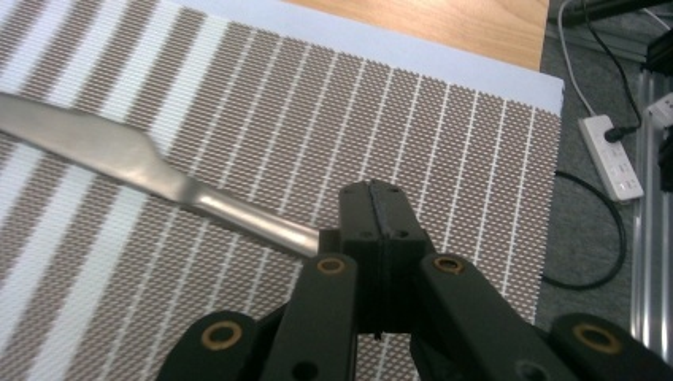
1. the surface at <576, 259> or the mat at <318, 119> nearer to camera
Going with the mat at <318, 119>.
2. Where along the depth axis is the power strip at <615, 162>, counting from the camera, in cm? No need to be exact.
83 cm from the camera.
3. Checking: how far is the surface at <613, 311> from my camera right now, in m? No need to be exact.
Approximately 0.76 m.
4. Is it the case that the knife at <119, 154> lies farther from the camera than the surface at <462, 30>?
No
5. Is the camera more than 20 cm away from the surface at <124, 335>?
No
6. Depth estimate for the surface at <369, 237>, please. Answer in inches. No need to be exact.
It's 3 in away.
